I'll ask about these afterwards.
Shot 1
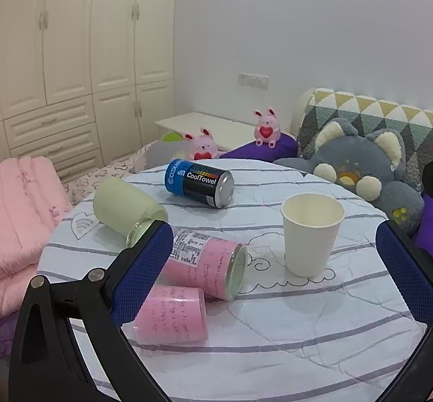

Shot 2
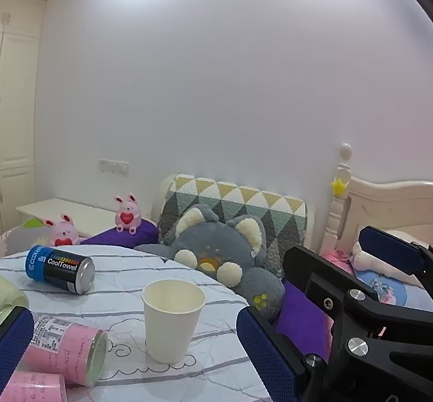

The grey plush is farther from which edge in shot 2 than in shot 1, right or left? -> Right.
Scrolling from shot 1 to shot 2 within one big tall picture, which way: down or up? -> Up.
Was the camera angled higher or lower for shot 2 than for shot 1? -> Higher.
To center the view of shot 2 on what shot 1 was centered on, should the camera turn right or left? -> Left.
